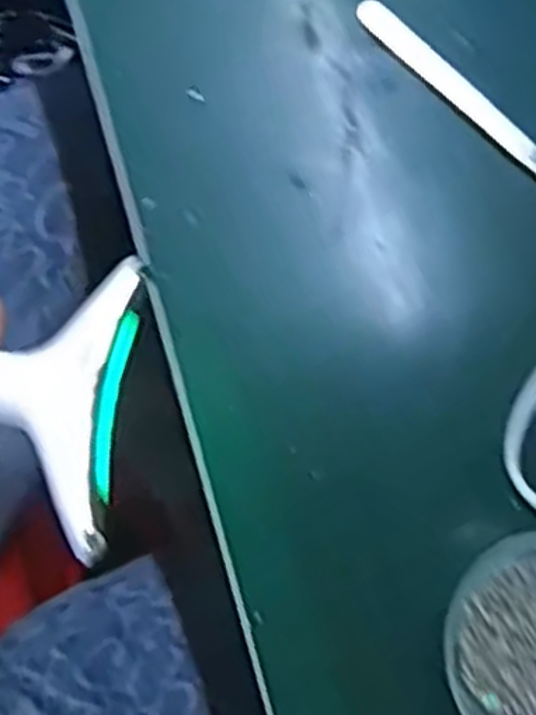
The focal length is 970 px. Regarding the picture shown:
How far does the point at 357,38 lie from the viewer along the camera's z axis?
13.93 inches

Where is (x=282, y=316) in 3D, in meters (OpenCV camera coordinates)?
(0.006, -0.015, 0.348)

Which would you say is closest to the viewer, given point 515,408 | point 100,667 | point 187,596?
point 515,408

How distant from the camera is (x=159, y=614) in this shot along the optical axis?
1.850 feet

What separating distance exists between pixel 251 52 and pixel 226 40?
0.011 metres

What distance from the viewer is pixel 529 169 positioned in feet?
1.133

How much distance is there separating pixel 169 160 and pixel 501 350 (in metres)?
0.139

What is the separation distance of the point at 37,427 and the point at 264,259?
10.8 centimetres

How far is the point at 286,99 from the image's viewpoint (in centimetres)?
35.2

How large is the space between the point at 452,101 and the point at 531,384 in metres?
0.108

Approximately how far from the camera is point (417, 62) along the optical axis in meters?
0.350

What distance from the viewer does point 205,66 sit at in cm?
35.8

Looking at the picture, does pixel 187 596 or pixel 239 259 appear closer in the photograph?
pixel 239 259

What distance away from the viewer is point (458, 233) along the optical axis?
34.5 centimetres

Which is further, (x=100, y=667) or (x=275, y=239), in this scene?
(x=100, y=667)

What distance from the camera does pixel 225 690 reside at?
0.540m

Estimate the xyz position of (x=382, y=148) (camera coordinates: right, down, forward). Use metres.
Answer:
(0.042, -0.077, 0.348)

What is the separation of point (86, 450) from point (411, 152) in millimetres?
160

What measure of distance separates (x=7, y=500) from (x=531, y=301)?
0.311 meters

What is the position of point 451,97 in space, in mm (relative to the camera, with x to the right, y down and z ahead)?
(68, -97, 349)

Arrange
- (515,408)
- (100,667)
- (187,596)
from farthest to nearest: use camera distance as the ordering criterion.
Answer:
(187,596), (100,667), (515,408)

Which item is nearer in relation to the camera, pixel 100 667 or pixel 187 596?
pixel 100 667

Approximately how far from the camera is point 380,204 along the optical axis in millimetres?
346
